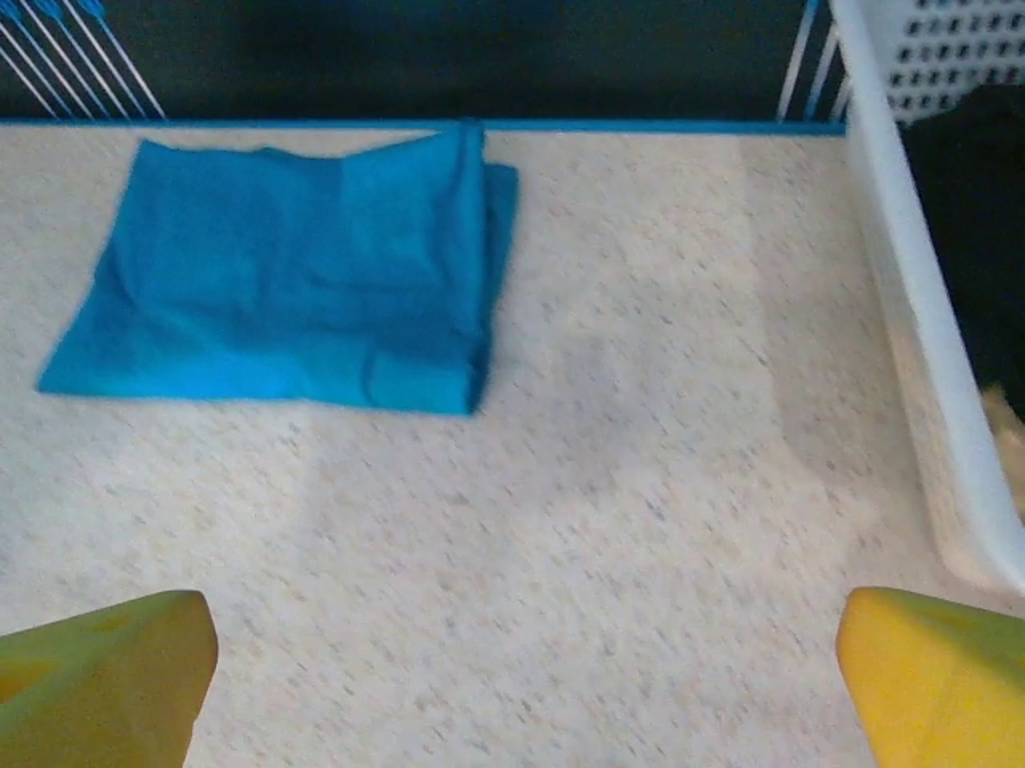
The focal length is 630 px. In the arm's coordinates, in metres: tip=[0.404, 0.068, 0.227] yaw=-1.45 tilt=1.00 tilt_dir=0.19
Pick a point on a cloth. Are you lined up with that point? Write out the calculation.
Cloth: pixel (966, 152)
Where the gripper would land, going straight down: (573, 716)
Offset right in the image ≈ 0.218 m
Offset up in the image ≈ 0.255 m
Image right, in the arm's axes = (cos(yaw), sin(yaw)) = (cos(-1.45), sin(-1.45)) = (0.121, -0.993)
Image up, in the arm's axes = (-sin(yaw), cos(yaw)) = (0.993, 0.121)
Move = offset right × image right + offset up × image up = 0.218 × (0.121, -0.993) + 0.255 × (0.993, 0.121) = (0.280, -0.186) m
New position = tip + move = (0.404, 0.068) + (0.280, -0.186) = (0.684, -0.118) m
Distance to move = √(0.280² + (-0.186)²) = 0.336 m
Lined up (within 0.02 m)? 0.336 ≥ 0.02, so no
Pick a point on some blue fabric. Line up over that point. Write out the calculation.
Blue fabric: pixel (268, 272)
Where the gripper would land, going straight down: (573, 716)
Offset right in the image ≈ -0.179 m
Offset up in the image ≈ 0.249 m
Image right, in the arm's axes = (cos(yaw), sin(yaw)) = (cos(-1.45), sin(-1.45)) = (0.121, -0.993)
Image up, in the arm's axes = (-sin(yaw), cos(yaw)) = (0.993, 0.121)
Move = offset right × image right + offset up × image up = -0.179 × (0.121, -0.993) + 0.249 × (0.993, 0.121) = (0.226, 0.208) m
New position = tip + move = (0.404, 0.068) + (0.226, 0.208) = (0.630, 0.276) m
Distance to move = √(0.226² + 0.208²) = 0.307 m
Lined up already (within 0.02 m)? 0.307 ≥ 0.02, so no
